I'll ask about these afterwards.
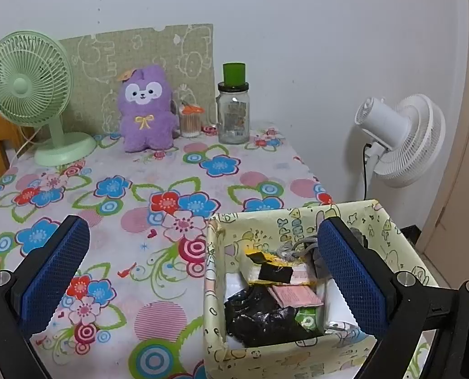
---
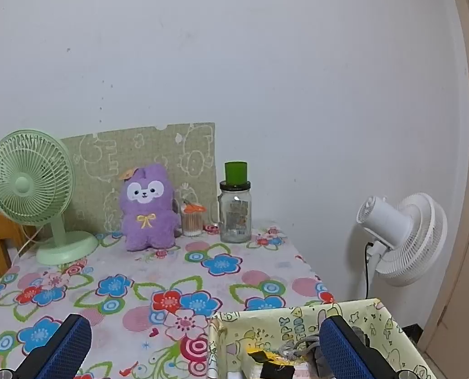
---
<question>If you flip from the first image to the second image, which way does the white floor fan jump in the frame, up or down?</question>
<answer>down</answer>
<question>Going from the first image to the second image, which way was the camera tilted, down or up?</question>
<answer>up</answer>
